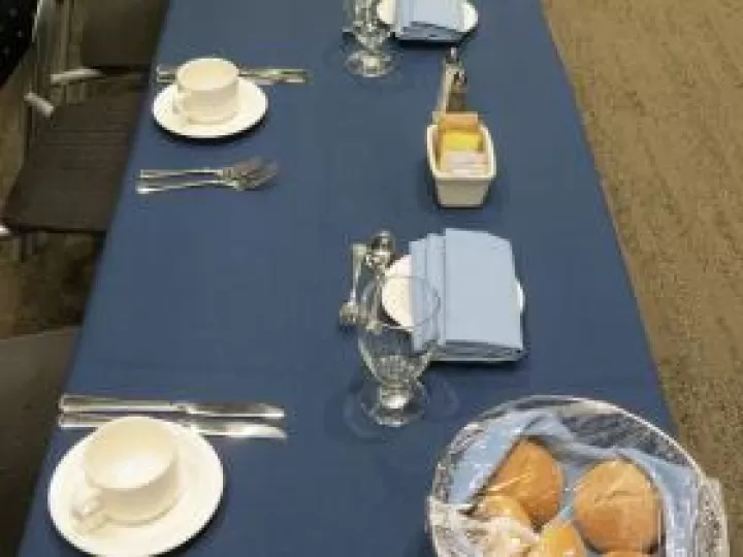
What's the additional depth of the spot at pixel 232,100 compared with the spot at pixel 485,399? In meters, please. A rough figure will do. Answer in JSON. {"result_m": 0.4}
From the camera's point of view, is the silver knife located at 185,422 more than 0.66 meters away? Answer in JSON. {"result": true}
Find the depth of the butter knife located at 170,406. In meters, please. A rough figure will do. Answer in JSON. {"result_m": 1.5}
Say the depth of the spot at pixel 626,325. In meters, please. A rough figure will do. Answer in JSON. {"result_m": 1.6}
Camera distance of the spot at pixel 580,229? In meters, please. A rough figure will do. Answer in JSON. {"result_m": 1.8}
